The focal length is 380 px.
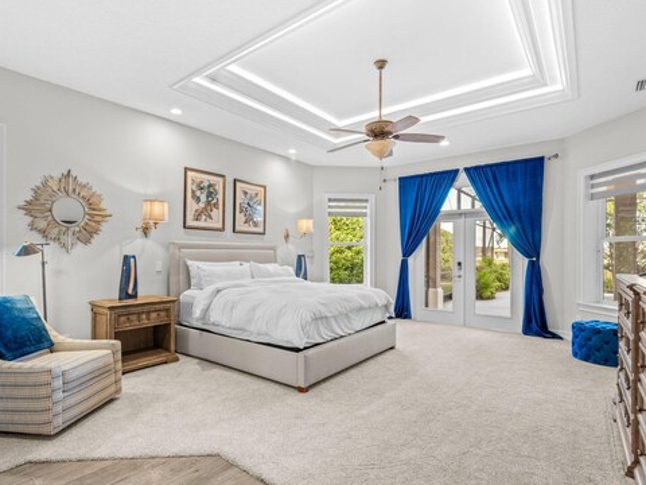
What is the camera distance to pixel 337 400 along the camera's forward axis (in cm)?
307

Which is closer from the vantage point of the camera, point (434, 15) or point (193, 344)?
point (434, 15)

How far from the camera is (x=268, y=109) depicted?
15.6ft

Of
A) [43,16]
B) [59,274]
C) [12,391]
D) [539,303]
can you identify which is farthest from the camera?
[539,303]

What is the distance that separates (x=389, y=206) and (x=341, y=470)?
5.72 m

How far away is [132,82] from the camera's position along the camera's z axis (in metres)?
3.72

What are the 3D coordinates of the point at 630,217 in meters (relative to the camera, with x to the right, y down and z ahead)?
(3.67, -0.28, 4.93)

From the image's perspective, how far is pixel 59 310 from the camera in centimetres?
365

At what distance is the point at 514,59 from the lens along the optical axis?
3.90 meters

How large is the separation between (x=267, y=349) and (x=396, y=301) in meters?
4.07

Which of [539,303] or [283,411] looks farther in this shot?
[539,303]

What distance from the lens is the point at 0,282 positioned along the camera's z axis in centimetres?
322

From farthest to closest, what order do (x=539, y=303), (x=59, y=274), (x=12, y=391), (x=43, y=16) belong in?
(x=539, y=303) → (x=59, y=274) → (x=43, y=16) → (x=12, y=391)

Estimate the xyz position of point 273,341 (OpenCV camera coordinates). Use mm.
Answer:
(-462, 915, 3464)

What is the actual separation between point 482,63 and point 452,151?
97.3 inches

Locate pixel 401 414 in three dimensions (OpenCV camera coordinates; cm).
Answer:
(58, 128, 286)

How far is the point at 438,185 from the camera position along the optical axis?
6.73 metres

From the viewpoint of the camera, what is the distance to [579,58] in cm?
347

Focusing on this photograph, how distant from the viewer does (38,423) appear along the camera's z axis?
2214mm

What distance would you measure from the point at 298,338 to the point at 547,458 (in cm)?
185

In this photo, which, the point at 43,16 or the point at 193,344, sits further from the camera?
the point at 193,344

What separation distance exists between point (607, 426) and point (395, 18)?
3.33 m

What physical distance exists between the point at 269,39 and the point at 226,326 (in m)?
2.62
